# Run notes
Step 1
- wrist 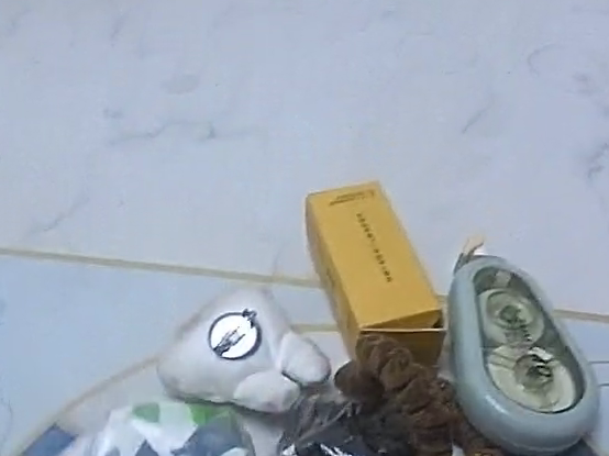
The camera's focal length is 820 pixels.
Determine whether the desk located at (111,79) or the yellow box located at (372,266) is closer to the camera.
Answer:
Looks like the yellow box.
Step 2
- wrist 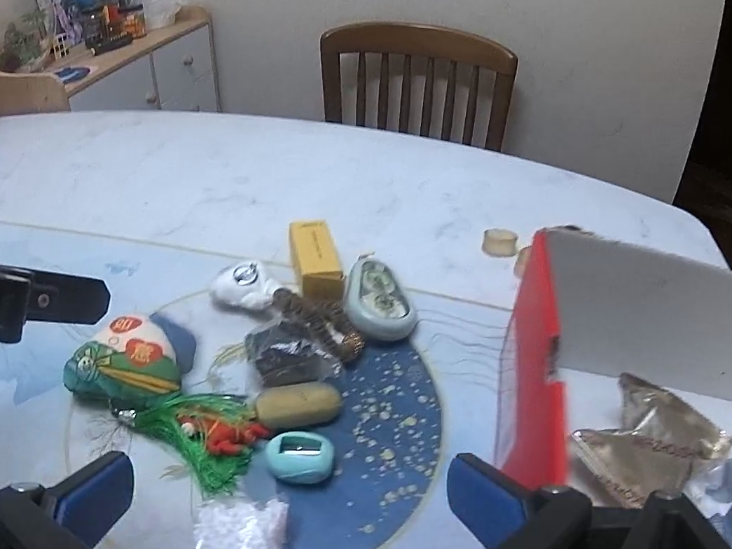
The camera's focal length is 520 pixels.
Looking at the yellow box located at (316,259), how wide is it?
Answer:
roughly 36mm
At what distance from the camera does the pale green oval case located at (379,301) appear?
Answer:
It's roughly 375mm from the lens.
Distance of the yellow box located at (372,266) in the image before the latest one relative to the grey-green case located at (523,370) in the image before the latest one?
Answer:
About 66mm apart.
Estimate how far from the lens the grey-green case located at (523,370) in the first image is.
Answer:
About 265mm.
